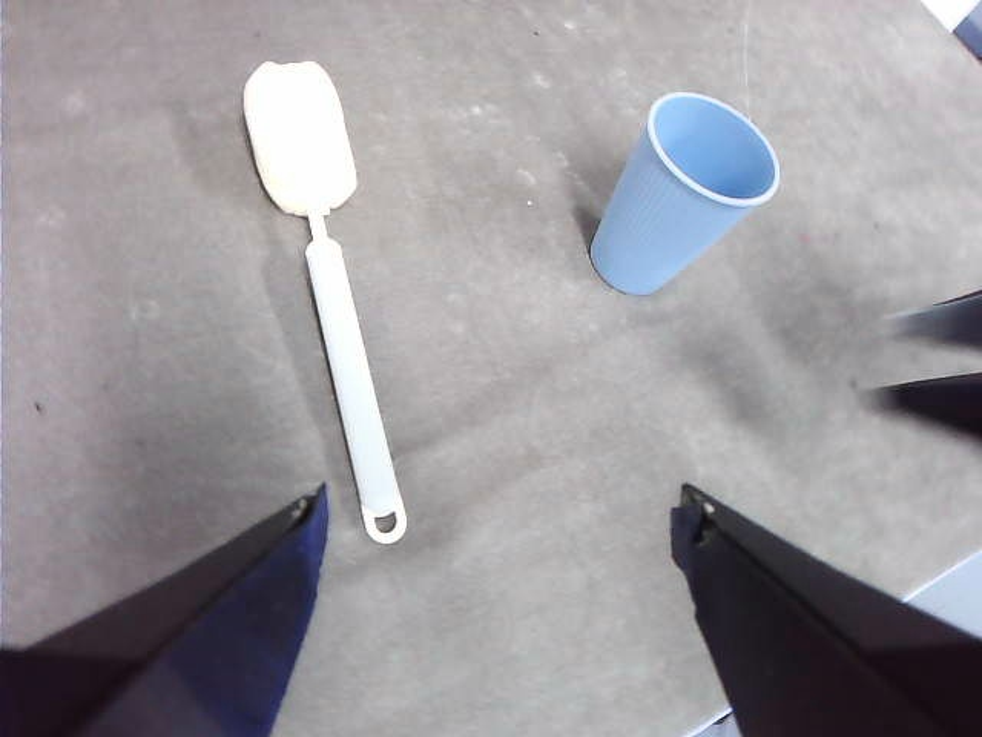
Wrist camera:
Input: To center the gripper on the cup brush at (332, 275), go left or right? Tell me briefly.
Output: Left, no doubt.
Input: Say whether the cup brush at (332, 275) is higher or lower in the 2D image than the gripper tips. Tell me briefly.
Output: In the 2D image, the cup brush at (332, 275) appears higher than the gripper tips.
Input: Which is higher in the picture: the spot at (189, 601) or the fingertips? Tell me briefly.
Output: The fingertips are higher in the picture.
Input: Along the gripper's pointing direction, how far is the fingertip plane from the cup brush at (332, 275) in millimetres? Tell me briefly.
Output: About 249mm, forward only.
